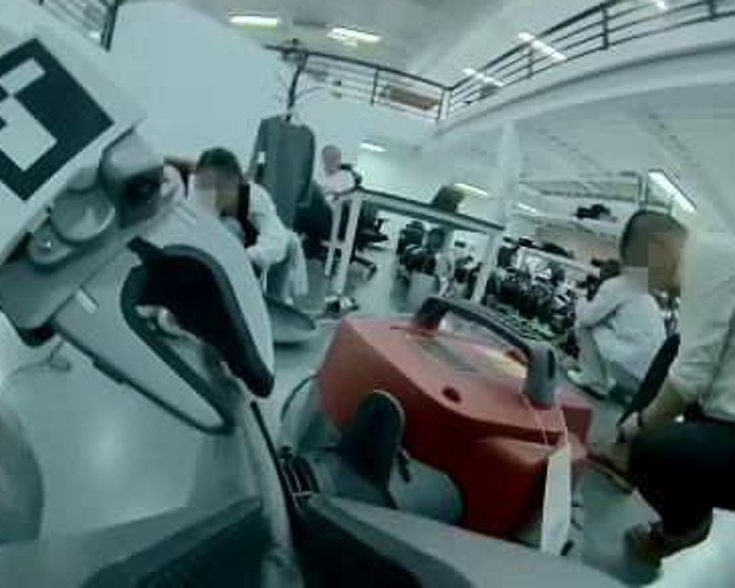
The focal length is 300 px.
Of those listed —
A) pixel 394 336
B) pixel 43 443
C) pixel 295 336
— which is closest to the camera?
pixel 394 336

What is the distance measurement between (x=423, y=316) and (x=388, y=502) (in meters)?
0.18

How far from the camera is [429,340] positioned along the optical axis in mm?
264

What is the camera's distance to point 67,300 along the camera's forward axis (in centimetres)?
9.3

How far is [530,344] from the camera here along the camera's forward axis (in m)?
0.21

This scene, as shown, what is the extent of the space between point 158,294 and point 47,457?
2.365ft

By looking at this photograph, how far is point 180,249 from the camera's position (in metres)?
0.14

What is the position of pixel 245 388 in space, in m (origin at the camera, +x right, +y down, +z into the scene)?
(-0.063, 0.050, 0.146)

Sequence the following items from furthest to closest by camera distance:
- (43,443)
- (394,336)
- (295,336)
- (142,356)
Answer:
(295,336)
(43,443)
(394,336)
(142,356)

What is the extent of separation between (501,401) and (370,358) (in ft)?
0.30

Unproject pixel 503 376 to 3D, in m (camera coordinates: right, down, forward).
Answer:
(0.110, 0.062, 0.239)

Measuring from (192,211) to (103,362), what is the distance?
0.304 feet

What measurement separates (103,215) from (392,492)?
19.7cm

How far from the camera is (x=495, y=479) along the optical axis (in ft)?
0.53

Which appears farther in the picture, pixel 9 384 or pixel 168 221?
pixel 9 384

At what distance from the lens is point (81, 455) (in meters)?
0.43

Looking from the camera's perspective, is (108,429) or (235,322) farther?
(108,429)

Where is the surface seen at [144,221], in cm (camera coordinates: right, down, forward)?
(-10.6, -4.0, 12.4)

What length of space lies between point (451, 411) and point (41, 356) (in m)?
1.21

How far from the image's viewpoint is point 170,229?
135 mm

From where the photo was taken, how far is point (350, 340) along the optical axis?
0.23m

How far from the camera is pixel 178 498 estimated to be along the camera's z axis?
467 millimetres
